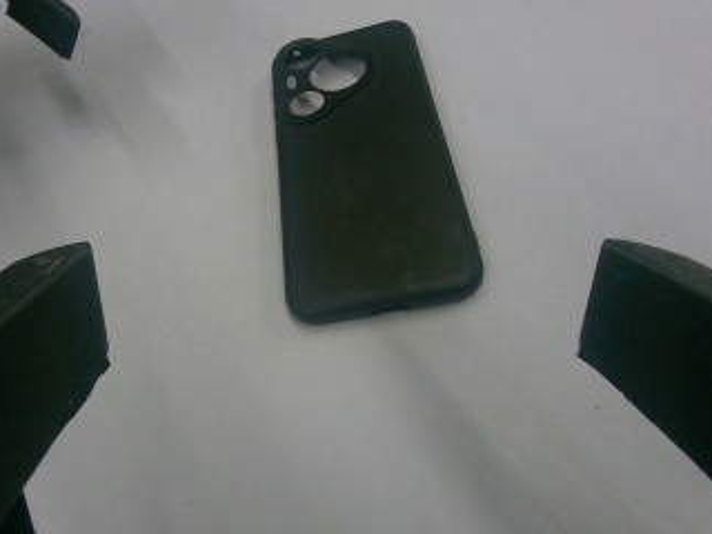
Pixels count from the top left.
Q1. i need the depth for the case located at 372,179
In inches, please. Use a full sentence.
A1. The case located at 372,179 has a depth from the camera of 8.3 in.

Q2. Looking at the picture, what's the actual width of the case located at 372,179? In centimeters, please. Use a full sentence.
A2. From the image, the width of the case located at 372,179 is estimated at 7.5 cm.

